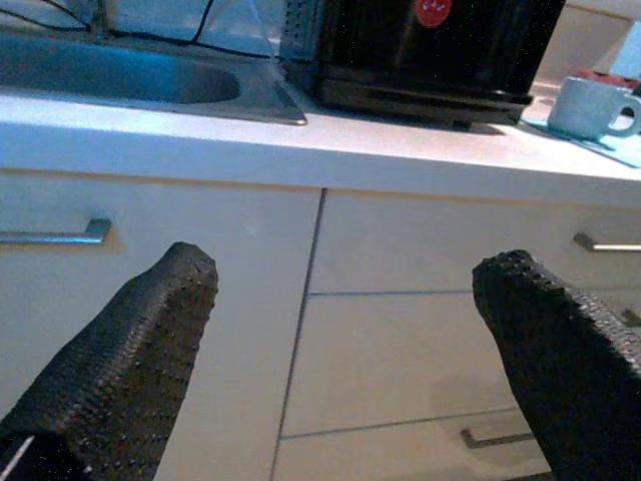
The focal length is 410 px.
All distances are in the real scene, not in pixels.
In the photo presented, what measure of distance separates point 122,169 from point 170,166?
0.036 metres

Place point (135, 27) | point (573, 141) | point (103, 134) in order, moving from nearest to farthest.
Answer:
point (103, 134)
point (573, 141)
point (135, 27)

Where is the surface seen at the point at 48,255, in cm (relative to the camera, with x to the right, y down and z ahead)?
(-23.1, 1.9, 34.1)

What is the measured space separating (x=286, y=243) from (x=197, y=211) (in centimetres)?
9.1

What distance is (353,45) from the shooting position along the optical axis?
459mm

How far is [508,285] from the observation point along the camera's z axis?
0.290 feet

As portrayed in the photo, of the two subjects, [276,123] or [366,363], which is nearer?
[276,123]

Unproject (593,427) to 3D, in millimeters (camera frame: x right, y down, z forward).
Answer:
(44, 31, 65)

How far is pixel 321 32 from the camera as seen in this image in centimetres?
44.5

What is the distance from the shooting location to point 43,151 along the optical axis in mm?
293

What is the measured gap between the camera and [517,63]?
0.521m

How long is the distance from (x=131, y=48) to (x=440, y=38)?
0.495m

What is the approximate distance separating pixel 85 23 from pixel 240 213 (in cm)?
56.6

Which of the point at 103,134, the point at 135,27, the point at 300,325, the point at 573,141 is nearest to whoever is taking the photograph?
the point at 103,134

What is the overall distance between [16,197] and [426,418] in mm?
611

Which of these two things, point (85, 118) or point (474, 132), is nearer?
point (85, 118)

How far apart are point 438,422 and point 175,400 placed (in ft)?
2.227

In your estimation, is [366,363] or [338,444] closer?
[366,363]

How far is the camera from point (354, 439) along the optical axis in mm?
626

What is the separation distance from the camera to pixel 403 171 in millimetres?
377

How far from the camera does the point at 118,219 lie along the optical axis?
342mm

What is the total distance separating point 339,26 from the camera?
1.433 feet

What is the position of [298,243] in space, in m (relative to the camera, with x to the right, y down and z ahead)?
(-0.021, 0.010, 0.402)
